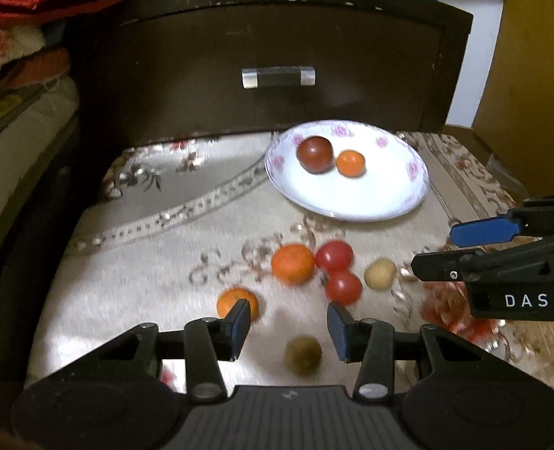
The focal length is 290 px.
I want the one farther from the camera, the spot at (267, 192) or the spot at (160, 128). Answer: spot at (160, 128)
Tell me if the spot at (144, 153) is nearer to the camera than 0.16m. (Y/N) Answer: N.
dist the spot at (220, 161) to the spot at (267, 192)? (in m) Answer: 0.086
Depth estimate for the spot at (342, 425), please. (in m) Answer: 0.046
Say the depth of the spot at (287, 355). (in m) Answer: 0.174
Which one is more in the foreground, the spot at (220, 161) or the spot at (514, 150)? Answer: spot at (220, 161)
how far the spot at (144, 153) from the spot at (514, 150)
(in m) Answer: 0.936
